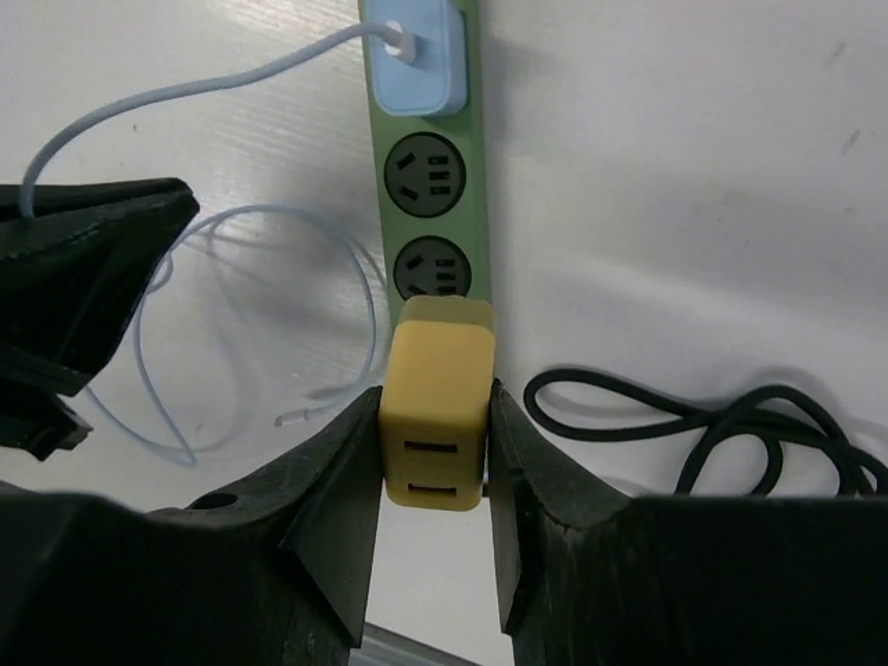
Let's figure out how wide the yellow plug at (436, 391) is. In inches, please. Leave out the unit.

1.0

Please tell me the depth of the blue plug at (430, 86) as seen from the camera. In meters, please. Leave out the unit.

0.185

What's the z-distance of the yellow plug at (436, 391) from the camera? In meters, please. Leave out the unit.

0.128

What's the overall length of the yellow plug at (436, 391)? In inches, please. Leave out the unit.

2.2

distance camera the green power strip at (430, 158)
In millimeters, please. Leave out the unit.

234

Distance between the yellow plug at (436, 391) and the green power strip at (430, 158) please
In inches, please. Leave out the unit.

5.4

